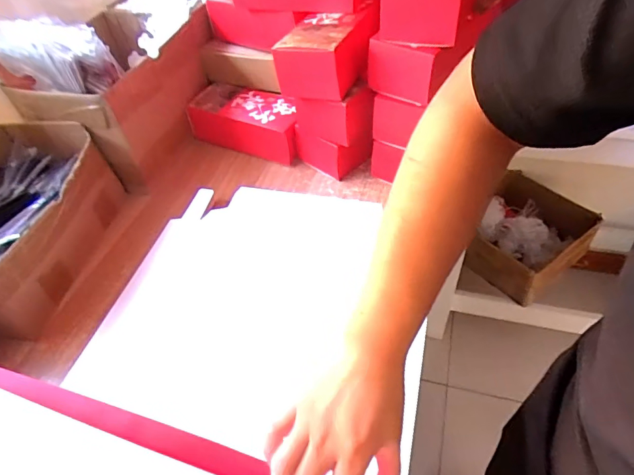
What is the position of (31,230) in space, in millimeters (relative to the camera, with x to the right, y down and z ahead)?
(-320, -8, 487)

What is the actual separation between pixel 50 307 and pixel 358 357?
398 mm

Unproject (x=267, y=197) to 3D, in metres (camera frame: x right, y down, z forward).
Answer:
(-0.071, -0.057, 0.621)

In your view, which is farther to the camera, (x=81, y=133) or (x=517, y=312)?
(x=517, y=312)

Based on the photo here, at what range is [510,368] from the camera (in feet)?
4.039

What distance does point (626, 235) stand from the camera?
4.297ft

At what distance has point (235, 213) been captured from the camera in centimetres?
61.5

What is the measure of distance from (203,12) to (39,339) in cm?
52.2

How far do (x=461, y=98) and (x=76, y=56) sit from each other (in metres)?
0.446

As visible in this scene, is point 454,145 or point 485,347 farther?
point 485,347

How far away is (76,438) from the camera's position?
36.2 cm

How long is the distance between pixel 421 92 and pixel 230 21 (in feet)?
1.074

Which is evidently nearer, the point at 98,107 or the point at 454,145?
the point at 454,145

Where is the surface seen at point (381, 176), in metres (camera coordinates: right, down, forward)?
(0.098, -0.093, 0.658)

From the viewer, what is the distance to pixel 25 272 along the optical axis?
0.492 m

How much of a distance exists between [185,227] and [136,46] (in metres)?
0.344

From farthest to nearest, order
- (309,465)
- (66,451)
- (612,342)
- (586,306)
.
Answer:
1. (586,306)
2. (66,451)
3. (309,465)
4. (612,342)

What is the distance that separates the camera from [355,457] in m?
0.303

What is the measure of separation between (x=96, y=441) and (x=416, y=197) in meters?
0.327

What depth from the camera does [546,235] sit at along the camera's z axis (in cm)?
119.8

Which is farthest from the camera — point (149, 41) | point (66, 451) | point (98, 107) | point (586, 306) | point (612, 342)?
point (586, 306)

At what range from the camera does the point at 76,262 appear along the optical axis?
54.7 centimetres

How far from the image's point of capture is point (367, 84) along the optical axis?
1.910ft
